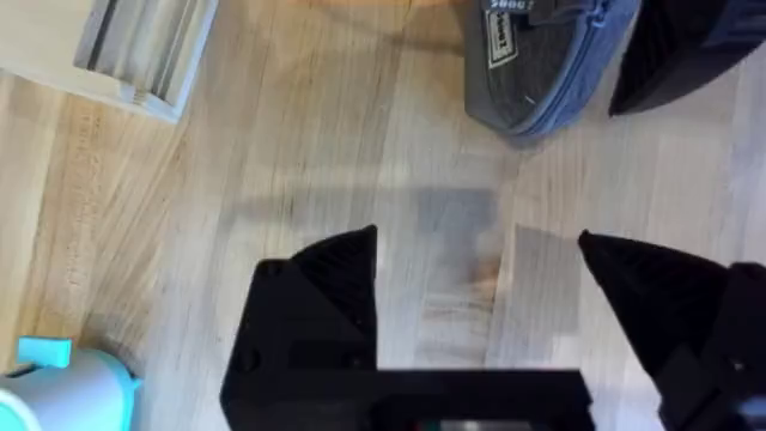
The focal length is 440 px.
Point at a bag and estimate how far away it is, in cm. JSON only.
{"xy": [541, 42], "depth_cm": 22.3}
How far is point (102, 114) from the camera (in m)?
0.307
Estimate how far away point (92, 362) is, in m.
0.265
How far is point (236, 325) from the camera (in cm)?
29.6
